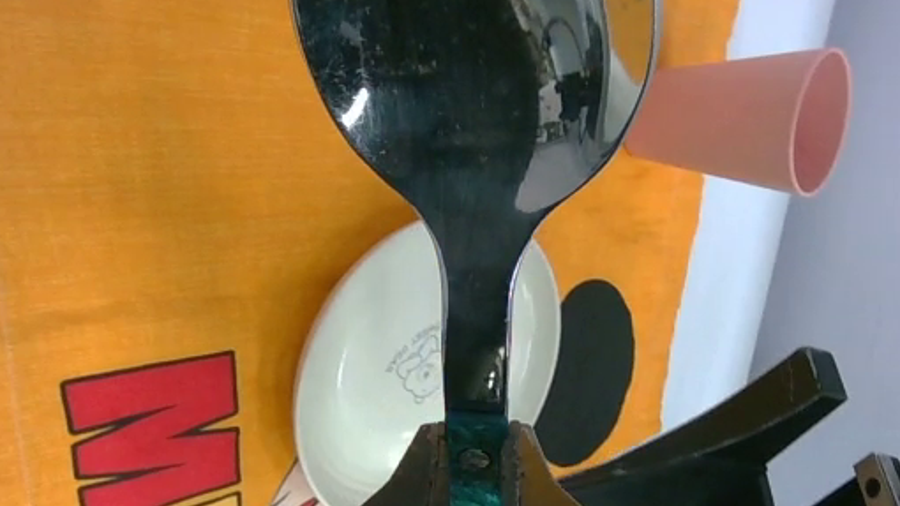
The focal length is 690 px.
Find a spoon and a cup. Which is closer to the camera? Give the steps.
Spoon: at (480, 60), depth ~ 10.6 cm
Cup: at (763, 119), depth ~ 40.8 cm
Depths: 10.6 < 40.8
Closer: spoon
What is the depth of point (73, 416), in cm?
28.6
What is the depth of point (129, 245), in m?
0.280
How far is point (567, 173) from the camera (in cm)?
11.3
